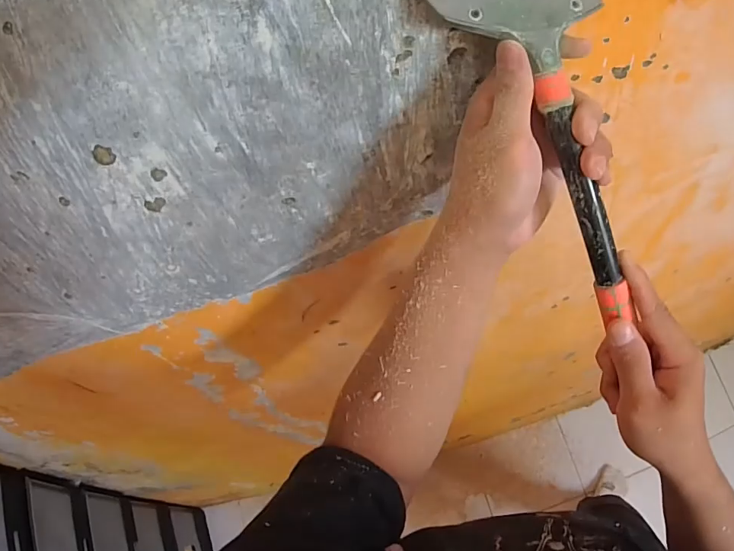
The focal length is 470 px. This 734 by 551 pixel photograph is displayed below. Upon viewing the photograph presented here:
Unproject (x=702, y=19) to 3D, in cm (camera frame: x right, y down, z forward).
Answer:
(23.8, -19.4, 24.3)

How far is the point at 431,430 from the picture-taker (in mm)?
355

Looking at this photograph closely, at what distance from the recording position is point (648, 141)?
0.363m

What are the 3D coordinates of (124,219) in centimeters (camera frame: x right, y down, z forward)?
(-19.6, -4.0, 33.7)

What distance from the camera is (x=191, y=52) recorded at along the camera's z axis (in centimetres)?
23.4

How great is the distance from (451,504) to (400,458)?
1212 mm

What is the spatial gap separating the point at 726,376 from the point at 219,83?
170.4cm

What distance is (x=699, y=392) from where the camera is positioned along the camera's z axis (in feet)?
0.813

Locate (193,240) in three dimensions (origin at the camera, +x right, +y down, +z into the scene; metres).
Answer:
(-0.148, -0.027, 0.375)

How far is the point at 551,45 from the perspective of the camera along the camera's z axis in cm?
21.9

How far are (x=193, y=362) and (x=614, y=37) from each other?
57.5 cm

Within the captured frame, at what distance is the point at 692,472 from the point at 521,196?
8.93 inches

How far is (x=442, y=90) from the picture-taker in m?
0.291

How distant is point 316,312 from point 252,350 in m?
0.122

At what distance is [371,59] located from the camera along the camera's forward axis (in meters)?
0.262

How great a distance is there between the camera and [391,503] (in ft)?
1.129

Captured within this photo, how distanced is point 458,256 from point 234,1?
0.658 feet

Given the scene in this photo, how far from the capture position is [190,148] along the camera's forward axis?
29.4 centimetres
